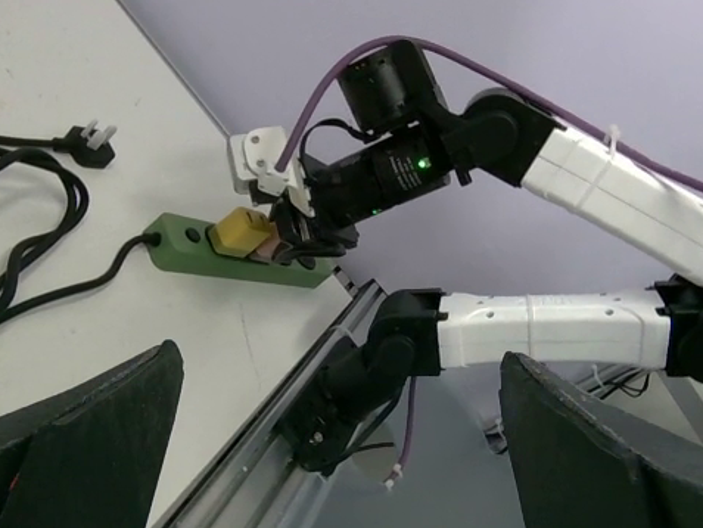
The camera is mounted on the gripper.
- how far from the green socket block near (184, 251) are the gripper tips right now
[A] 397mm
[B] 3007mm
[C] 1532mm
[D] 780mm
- A
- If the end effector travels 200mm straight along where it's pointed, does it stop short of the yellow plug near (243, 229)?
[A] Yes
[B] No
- A
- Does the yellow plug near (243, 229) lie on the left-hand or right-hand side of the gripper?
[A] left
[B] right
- A
